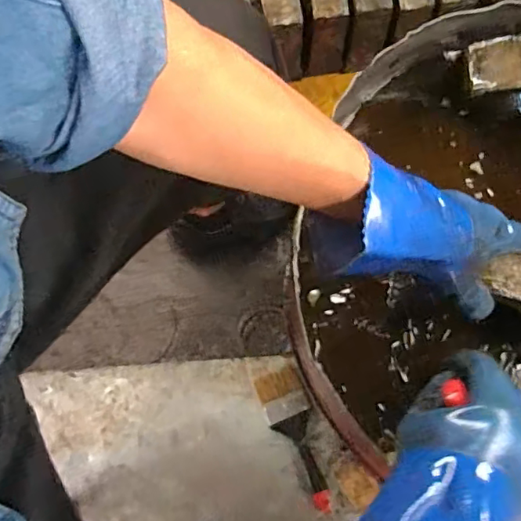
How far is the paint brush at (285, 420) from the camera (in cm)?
80.5
